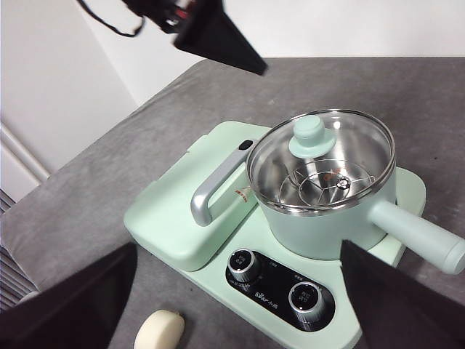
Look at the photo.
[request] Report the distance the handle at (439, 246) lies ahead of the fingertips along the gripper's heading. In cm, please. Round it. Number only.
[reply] 12
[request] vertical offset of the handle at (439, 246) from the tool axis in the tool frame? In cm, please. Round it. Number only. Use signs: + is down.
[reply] 8
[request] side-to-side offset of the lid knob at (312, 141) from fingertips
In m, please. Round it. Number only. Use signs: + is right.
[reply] 0.07
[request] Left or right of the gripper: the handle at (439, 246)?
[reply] right
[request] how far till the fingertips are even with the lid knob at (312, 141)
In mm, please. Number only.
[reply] 213
